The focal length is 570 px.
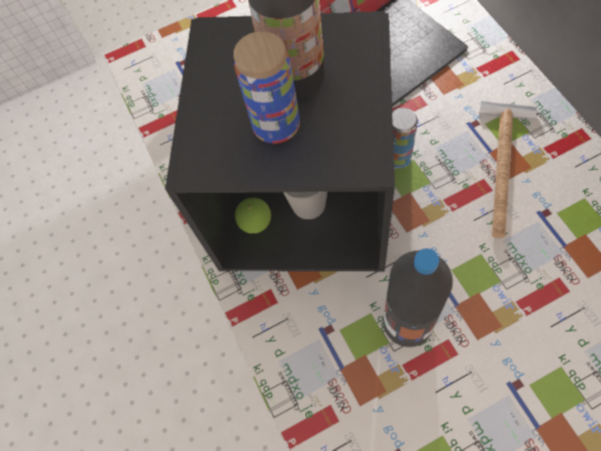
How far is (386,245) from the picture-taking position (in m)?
0.932

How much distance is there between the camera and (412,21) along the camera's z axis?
1.270m

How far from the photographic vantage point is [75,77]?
2.115 meters

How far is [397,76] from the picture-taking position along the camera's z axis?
3.976 ft

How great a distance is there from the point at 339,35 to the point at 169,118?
507 mm

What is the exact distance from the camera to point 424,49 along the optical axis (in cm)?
123.5

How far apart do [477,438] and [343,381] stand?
23.3cm

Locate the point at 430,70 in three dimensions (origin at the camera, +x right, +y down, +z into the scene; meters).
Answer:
(0.277, -0.329, 1.210)

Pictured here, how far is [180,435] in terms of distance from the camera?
5.100 feet

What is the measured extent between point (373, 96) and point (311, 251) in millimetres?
353

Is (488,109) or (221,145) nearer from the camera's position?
(221,145)

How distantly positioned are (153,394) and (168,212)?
0.565m

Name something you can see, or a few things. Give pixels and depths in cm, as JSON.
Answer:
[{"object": "hammer", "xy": [503, 156], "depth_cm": 109.4}, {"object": "bottle", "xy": [416, 296], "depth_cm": 76.2}, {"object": "jar", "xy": [267, 85], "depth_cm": 67.7}, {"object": "can", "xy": [404, 135], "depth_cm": 102.4}]

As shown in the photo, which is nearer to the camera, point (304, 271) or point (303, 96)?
point (303, 96)

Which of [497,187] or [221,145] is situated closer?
[221,145]

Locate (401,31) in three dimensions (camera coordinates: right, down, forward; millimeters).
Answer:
(224, -431, 1261)

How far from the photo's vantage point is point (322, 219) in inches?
42.90

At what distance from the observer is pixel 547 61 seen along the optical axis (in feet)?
3.810
